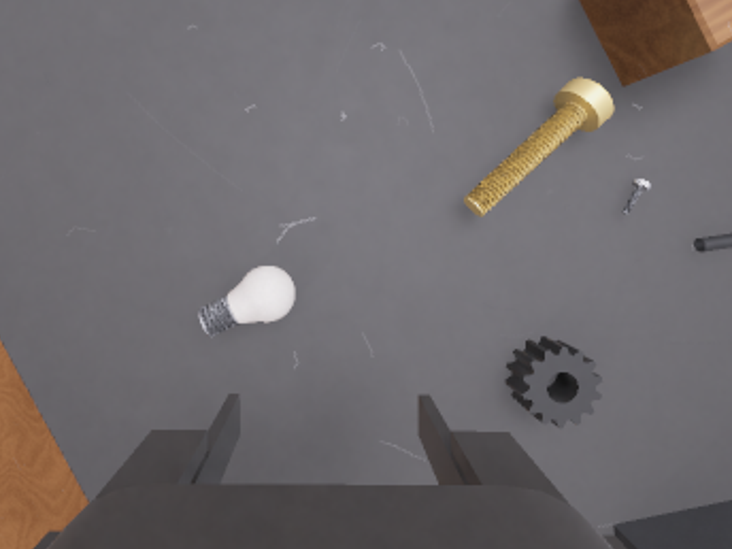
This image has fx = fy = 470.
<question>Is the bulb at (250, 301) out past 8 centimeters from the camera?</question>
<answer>Yes</answer>
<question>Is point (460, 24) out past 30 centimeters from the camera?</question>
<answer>No</answer>
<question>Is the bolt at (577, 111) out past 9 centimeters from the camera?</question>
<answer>Yes</answer>
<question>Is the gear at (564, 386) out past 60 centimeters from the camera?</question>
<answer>No</answer>
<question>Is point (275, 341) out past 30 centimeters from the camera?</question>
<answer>No</answer>
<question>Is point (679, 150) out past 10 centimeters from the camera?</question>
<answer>Yes</answer>
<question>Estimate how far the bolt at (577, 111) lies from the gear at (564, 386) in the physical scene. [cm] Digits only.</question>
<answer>12.1</answer>
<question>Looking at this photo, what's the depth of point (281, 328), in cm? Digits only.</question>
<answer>21.3</answer>
